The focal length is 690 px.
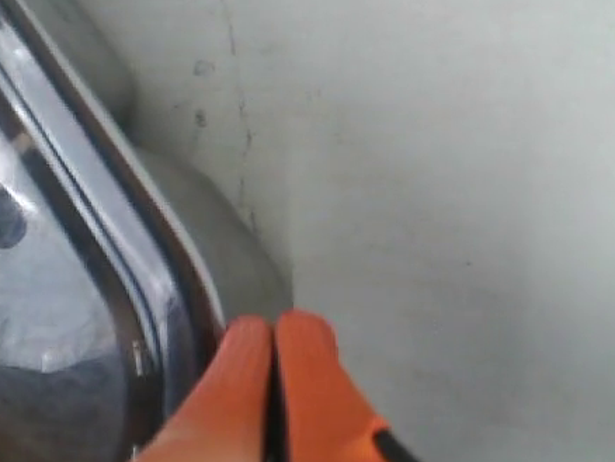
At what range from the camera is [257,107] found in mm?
199

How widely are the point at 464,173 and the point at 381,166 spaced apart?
22 millimetres

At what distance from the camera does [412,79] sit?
182mm

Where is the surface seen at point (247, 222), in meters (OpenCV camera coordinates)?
(-0.017, -0.002, 0.200)

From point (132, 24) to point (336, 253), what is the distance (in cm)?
9.8

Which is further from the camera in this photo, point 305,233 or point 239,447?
point 305,233

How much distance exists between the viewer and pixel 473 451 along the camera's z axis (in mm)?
178

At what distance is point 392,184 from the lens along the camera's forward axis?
0.184 m

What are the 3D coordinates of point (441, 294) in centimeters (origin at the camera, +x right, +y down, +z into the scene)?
(3.4, 1.6, 18.0)

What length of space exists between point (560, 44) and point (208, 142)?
10.0cm

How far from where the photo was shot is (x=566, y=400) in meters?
0.169

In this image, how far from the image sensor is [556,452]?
6.71 inches

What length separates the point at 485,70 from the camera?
0.175 m

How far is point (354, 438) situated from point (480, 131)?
113 millimetres

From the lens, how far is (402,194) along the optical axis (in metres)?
0.183

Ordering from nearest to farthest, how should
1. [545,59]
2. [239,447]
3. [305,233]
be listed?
1. [239,447]
2. [545,59]
3. [305,233]

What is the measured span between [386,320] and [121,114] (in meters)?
0.101

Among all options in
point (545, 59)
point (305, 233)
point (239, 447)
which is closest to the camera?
point (239, 447)

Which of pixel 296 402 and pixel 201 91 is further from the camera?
pixel 201 91

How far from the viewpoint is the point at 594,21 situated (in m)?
0.165

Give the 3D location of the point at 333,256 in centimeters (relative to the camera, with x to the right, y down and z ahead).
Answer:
(0.7, 0.7, 19.1)

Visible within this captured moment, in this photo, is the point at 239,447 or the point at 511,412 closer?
the point at 239,447
